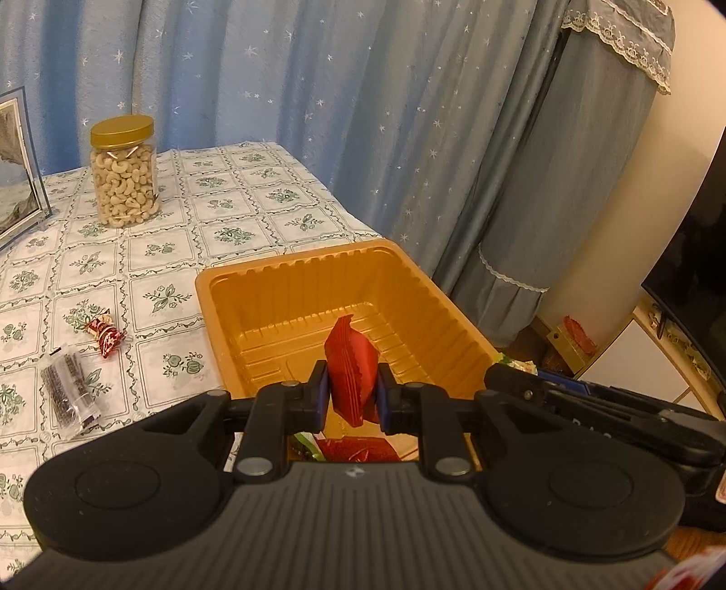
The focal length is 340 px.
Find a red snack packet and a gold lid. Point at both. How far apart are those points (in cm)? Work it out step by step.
Red snack packet: pixel (351, 357), depth ≈ 13.4 cm
Gold lid: pixel (127, 130), depth ≈ 32.2 cm
Gap in the image plane ≈ 36.3 cm
Depth gap = 32.2 - 13.4 = 18.8 cm
Straight-line distance = sqrt(gap in the image plane^2 + depth gap^2) = sqrt(36.3^2 + 18.8^2) = 40.9 cm
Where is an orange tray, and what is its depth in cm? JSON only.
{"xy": [271, 312], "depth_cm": 32.1}
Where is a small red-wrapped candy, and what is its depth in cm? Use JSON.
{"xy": [102, 328], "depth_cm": 25.3}
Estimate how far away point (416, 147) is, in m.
1.085
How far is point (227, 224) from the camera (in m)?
0.436
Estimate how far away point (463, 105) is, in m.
1.008
